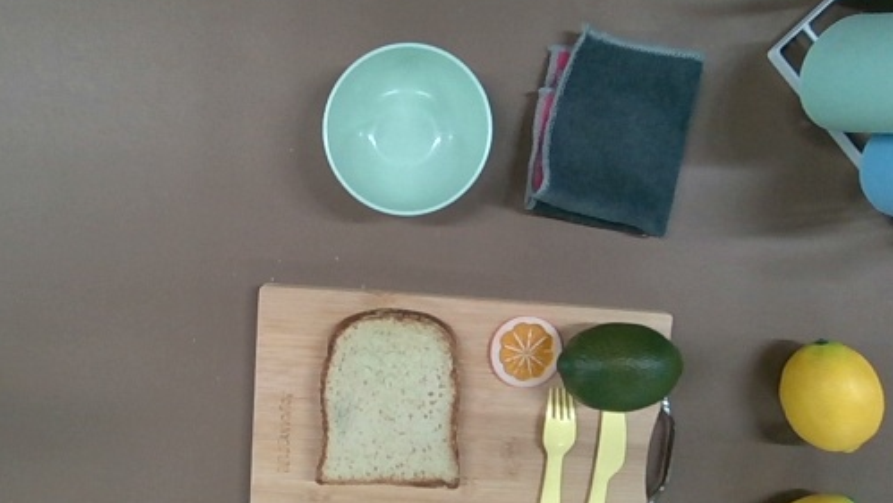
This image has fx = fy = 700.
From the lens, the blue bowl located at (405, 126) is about 53.7 cm away.
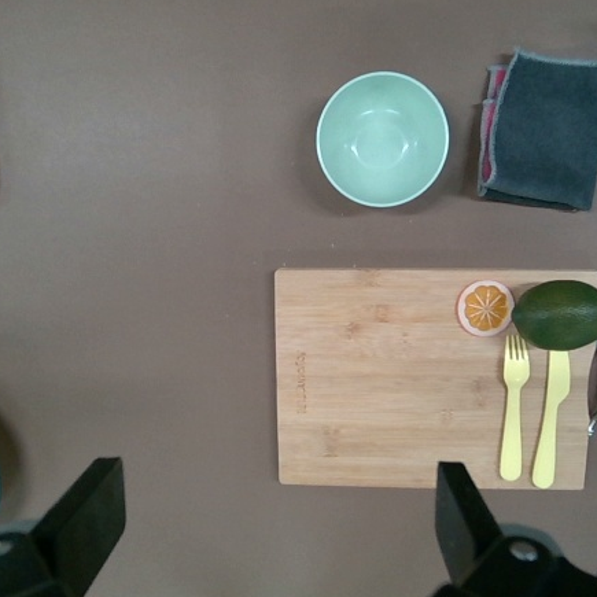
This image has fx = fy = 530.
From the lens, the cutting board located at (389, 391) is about 56.5 cm away.
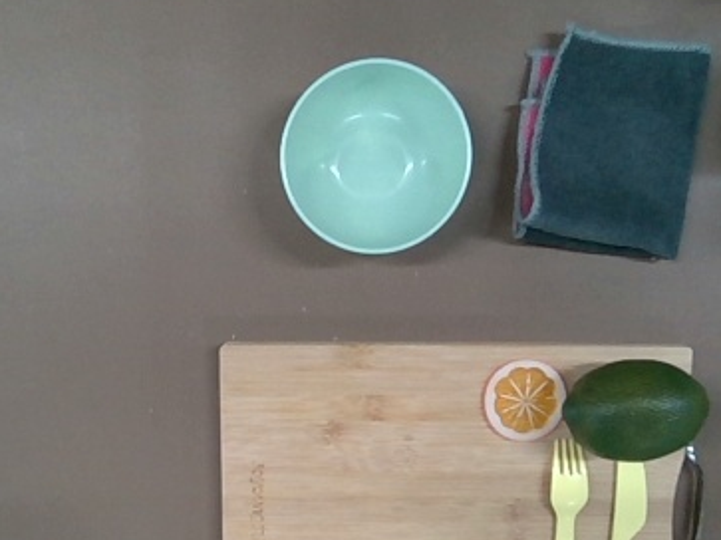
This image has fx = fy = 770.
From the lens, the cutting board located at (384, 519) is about 56.5 cm away.
